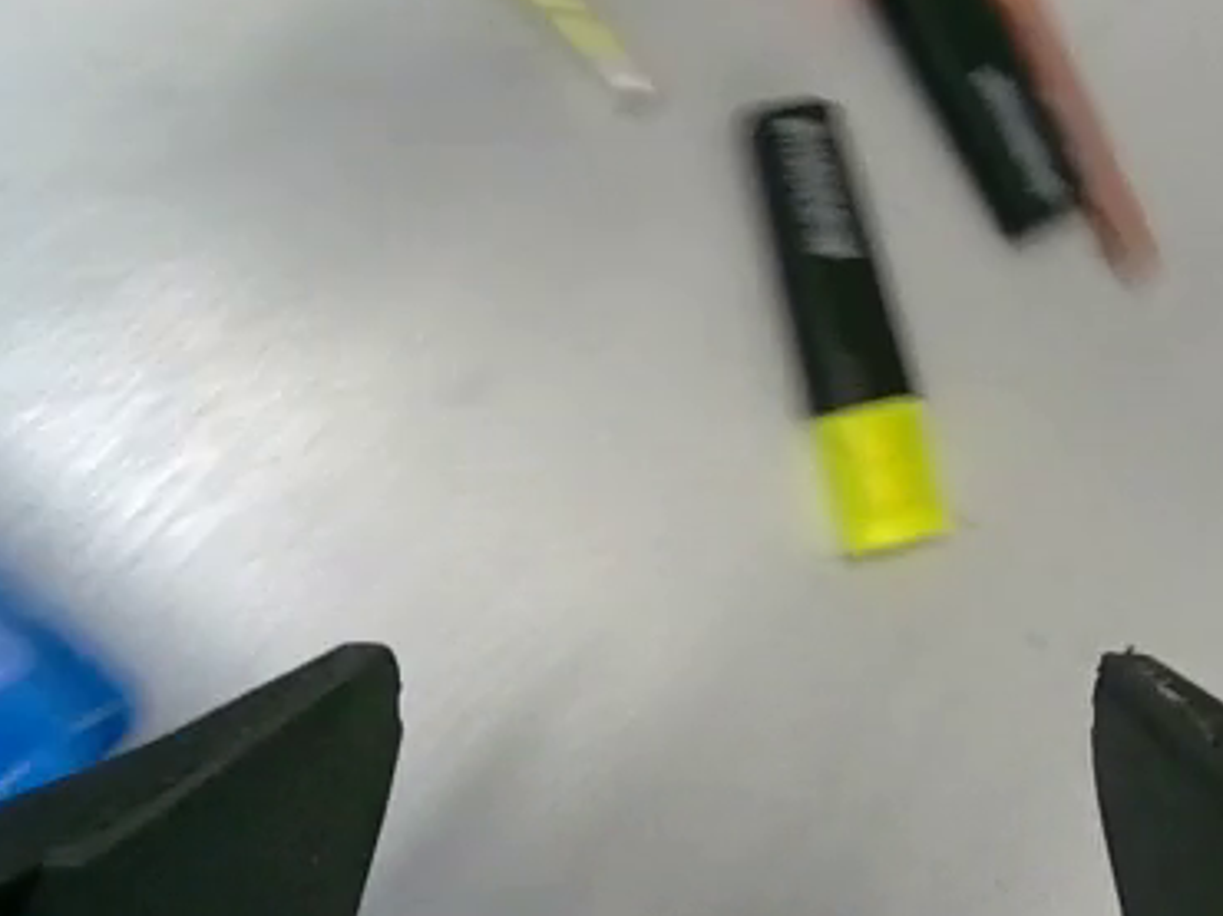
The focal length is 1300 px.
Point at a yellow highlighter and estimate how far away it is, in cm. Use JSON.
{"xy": [857, 381], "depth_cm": 29.5}
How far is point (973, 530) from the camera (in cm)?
31.9
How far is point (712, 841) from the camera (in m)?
0.29
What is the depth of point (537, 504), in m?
0.29
